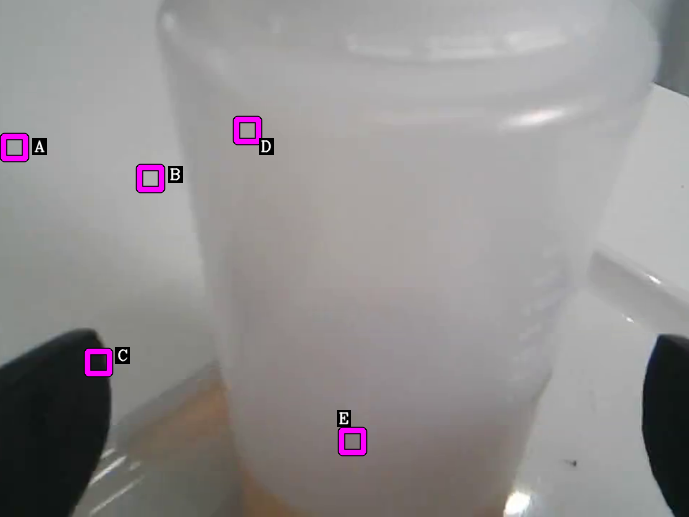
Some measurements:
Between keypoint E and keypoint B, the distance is 15.3 cm.
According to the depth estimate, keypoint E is 19.4 cm from the camera.
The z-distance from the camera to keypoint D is 31.7 cm.
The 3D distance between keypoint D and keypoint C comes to 21.5 cm.
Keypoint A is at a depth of 29.1 cm.
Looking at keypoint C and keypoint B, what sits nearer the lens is keypoint C.
